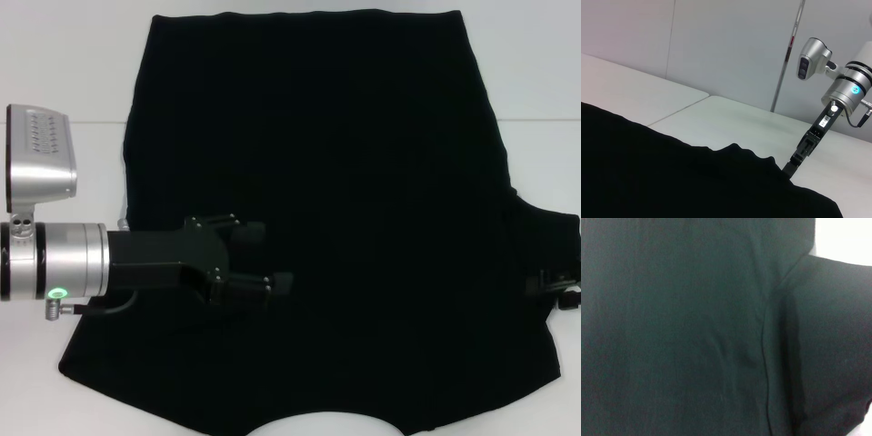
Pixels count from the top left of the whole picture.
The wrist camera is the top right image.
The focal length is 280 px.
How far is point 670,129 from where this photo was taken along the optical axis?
0.600m

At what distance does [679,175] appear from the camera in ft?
1.403

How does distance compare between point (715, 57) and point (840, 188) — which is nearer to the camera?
point (840, 188)

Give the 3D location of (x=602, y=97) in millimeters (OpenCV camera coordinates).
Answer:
(-299, -33, 693)

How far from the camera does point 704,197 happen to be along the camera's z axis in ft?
1.283

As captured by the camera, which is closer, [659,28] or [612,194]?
[612,194]

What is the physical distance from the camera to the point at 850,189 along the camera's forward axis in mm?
513

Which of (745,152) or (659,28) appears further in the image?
(659,28)

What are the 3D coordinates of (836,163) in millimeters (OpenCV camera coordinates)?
(247, 114, 610)

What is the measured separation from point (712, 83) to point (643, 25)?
1.007ft

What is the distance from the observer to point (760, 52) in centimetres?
83.2

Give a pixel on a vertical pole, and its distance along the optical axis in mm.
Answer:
(786, 59), 814 mm

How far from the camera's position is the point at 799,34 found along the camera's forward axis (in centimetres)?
78.4

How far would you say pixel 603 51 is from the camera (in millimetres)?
1017

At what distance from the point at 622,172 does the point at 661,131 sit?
18.0 centimetres

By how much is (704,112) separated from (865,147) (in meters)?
0.432

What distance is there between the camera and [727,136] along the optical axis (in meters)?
0.624

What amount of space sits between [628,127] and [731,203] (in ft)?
0.902
